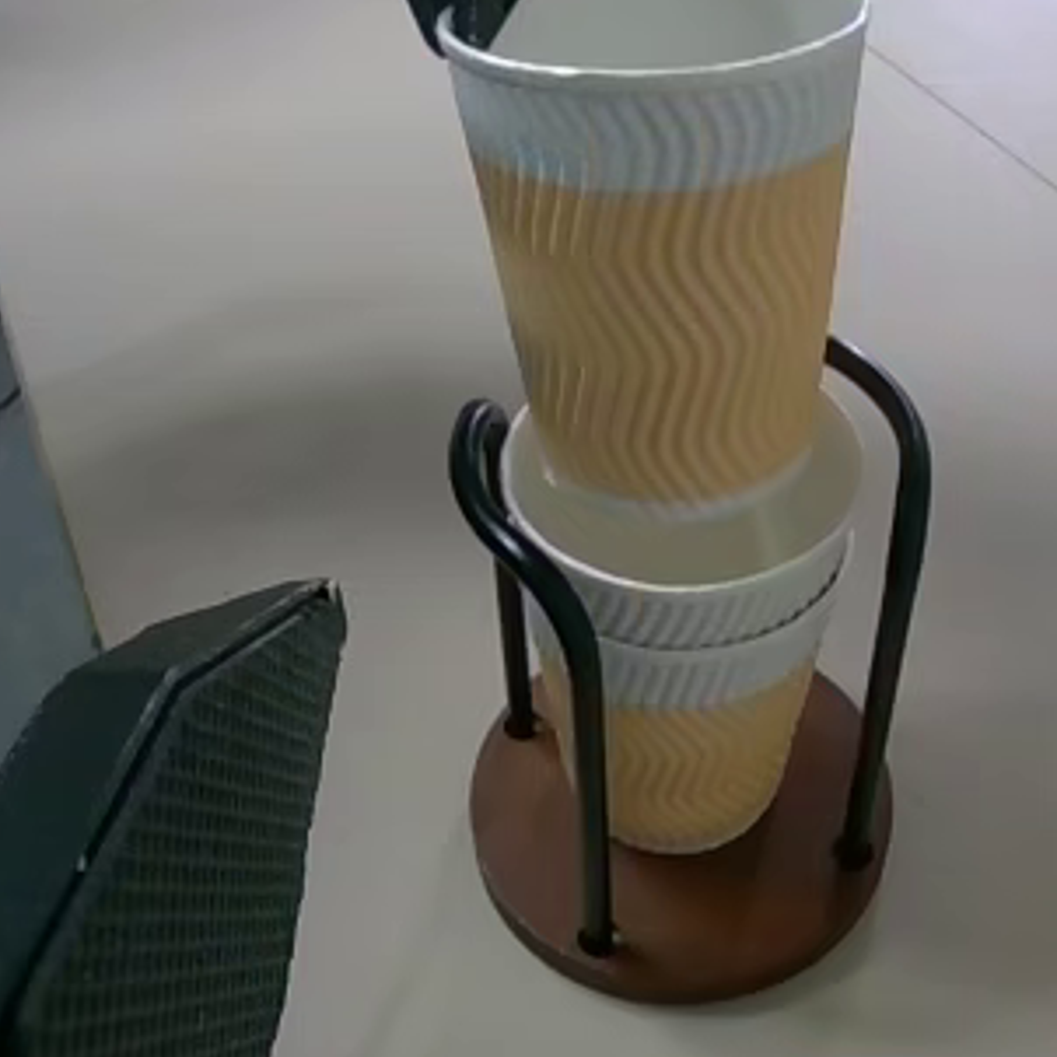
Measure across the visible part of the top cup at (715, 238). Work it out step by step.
True size ≈ 5.7 cm
Opposite edges: (491, 238), (838, 238)
Size in pixels = 838 − 491 = 347 px
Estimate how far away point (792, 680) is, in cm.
28.9
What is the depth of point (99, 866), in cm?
6.4
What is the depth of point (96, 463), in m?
0.427
